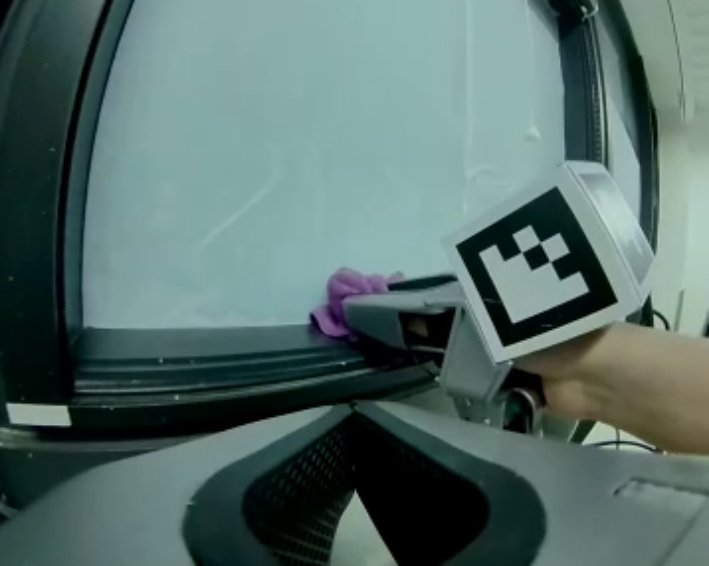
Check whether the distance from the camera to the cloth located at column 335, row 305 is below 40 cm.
Yes
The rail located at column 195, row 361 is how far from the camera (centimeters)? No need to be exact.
~18 cm
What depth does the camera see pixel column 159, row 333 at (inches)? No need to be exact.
~8 in
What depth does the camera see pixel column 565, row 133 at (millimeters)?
~564 mm
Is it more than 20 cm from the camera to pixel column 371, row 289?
Yes
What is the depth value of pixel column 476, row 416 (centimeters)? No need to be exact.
~17 cm
